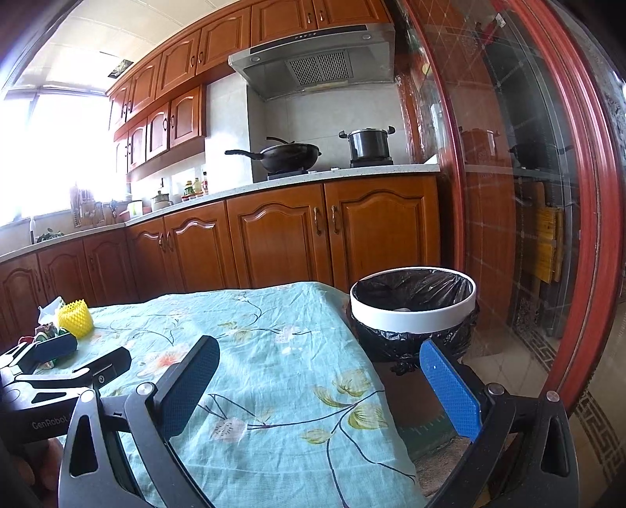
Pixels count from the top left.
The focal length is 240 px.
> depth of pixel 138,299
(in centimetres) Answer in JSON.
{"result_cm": 132}
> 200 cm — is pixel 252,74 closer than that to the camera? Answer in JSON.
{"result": true}
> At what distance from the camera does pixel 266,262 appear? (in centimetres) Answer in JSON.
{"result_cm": 105}
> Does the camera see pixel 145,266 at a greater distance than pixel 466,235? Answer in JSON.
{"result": true}
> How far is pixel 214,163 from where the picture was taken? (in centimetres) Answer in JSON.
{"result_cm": 130}
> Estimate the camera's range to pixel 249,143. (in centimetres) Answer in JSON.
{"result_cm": 122}
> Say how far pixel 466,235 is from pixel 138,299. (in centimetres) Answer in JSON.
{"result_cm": 188}
